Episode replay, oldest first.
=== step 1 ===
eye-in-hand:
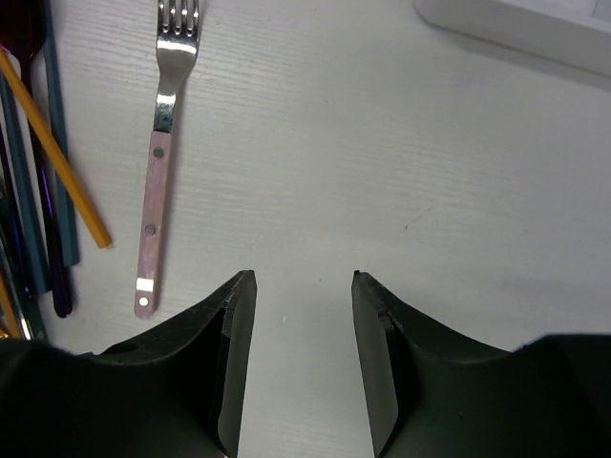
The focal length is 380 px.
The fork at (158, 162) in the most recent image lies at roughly 22.0 centimeters from the camera.
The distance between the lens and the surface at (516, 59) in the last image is 21.9 centimeters.
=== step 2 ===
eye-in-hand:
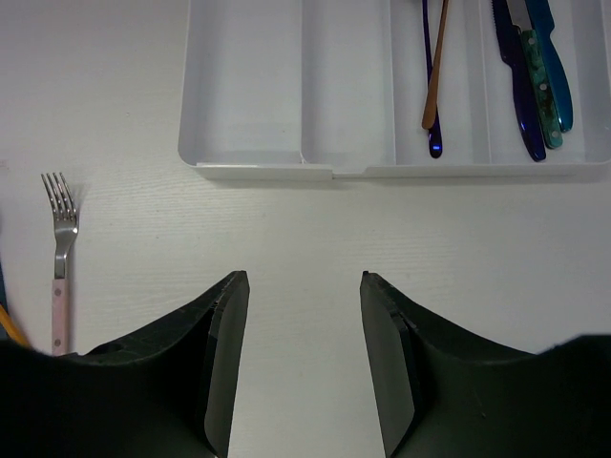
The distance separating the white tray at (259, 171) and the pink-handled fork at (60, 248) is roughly 20.7 centimeters.
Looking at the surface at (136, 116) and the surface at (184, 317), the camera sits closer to the surface at (184, 317).
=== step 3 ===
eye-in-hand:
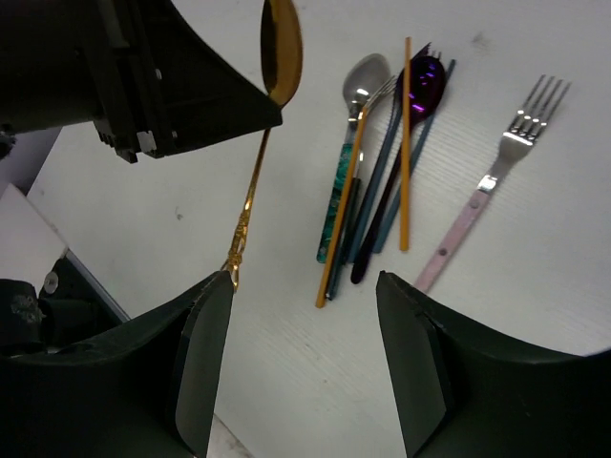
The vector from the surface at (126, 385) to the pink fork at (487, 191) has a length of 30.5 centimeters.
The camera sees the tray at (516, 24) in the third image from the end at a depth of 19.3 centimeters.
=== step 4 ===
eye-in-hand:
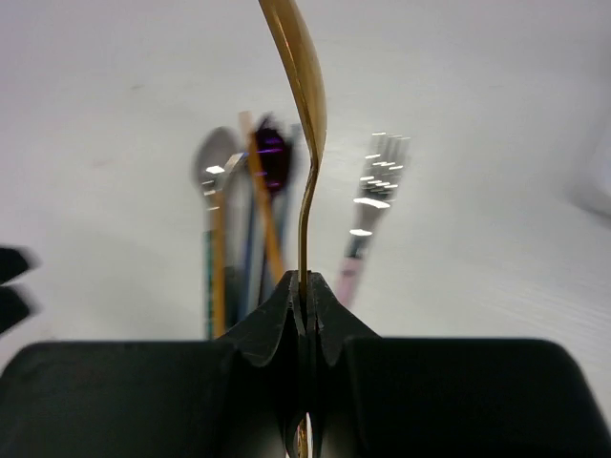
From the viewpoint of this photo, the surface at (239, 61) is 35.2 centimeters away.
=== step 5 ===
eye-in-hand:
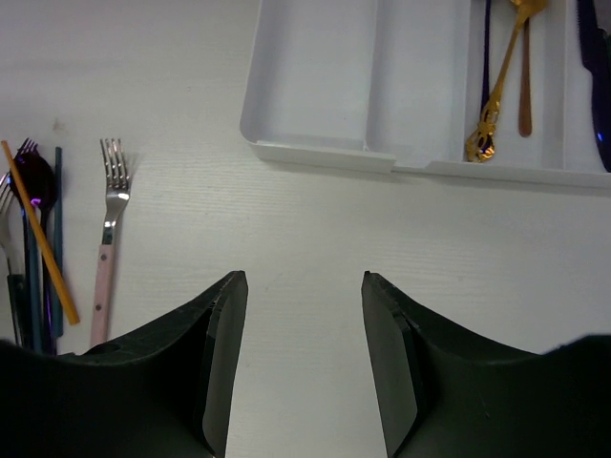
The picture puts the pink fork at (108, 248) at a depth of 34.9 centimeters.
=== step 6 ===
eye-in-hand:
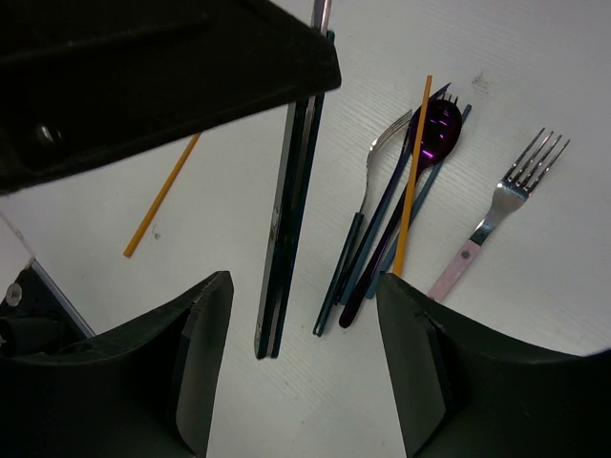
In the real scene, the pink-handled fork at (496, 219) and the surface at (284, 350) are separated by 21.3 centimeters, point to point.
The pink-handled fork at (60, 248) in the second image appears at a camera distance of 35.5 centimeters.
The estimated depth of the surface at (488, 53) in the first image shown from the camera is 21.8 centimeters.
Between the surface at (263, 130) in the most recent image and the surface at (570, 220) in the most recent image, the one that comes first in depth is the surface at (570, 220) in the most recent image.
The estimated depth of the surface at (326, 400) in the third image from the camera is 33.6 centimeters.
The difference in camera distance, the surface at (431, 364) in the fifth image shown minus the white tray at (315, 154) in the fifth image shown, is -25.0 centimeters.
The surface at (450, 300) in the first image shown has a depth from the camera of 23.8 centimeters.
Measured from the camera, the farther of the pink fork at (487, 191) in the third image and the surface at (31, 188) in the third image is the surface at (31, 188) in the third image.
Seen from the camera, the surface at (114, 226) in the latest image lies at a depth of 43.9 centimeters.
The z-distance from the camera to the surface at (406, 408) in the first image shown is 7.1 centimeters.
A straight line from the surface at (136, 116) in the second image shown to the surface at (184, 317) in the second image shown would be 33.2 centimeters long.
